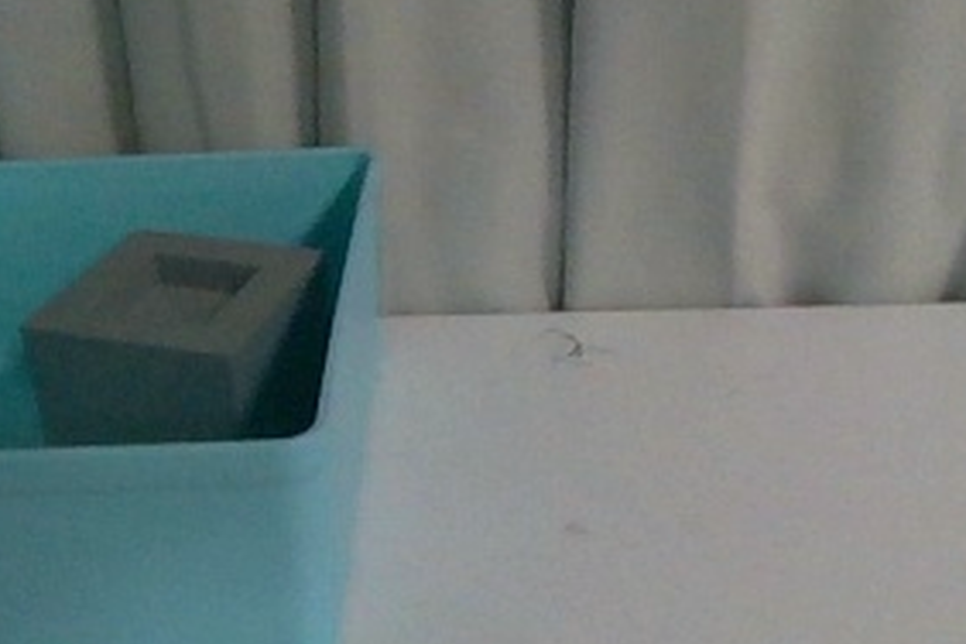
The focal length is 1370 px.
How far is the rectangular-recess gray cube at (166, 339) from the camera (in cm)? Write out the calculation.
True size: about 9.8 cm
Edge pixels: (25, 339), (286, 339)
Size in the image = 286 - 25 = 261 px
Depth = focal length * true size / size in the image = 1370 * 9.8 / 261 = 51.4 cm
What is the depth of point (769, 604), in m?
0.505
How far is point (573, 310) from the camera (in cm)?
69.8
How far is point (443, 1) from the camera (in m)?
0.602
